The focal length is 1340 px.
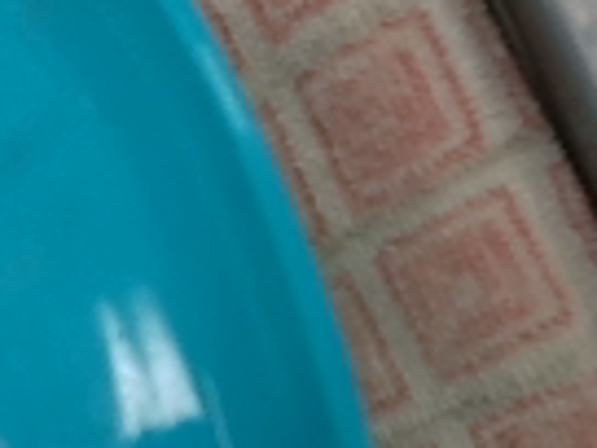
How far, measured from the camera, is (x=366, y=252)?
6.19 inches

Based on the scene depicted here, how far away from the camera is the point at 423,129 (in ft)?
0.497

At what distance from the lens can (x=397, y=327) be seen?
0.516ft

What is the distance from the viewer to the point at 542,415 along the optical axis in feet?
0.493

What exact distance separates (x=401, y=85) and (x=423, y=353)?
0.102 feet

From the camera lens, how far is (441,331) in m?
0.154

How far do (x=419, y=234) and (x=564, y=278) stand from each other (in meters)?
0.017

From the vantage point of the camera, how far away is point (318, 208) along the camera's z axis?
0.160 m

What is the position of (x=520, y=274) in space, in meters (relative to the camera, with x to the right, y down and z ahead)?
(0.025, 0.006, 0.150)

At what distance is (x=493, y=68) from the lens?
5.95 inches

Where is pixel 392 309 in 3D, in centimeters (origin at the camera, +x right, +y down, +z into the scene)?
(1.1, 1.0, 15.7)

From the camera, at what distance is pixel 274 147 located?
0.161 m

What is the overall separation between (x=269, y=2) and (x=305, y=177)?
0.021m

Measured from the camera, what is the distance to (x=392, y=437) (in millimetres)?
159

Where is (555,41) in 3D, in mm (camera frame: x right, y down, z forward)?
(26, -19, 139)
